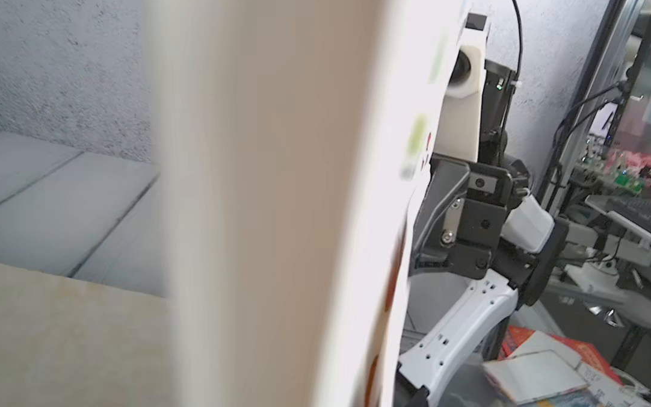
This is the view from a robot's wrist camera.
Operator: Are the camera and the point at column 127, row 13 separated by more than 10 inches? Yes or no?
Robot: yes
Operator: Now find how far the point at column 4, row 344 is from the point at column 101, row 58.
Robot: about 15.7 inches
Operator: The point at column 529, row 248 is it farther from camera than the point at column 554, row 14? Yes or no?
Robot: no
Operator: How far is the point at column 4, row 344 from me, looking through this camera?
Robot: about 24.2 inches
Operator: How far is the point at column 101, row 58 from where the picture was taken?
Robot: about 26.9 inches
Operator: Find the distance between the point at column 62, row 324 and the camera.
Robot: about 26.2 inches
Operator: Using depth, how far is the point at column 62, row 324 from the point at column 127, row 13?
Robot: about 17.4 inches
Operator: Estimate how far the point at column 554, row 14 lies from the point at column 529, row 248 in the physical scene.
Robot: about 14.5 inches
